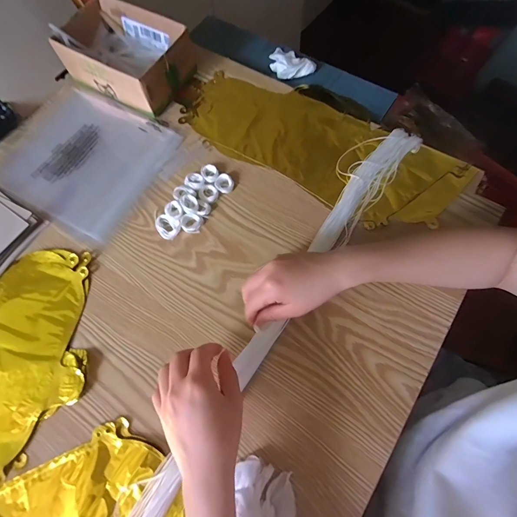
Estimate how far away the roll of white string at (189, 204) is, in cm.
43.1
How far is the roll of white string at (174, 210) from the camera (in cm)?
43.2
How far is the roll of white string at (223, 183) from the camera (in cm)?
44.8
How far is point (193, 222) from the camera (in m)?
0.42
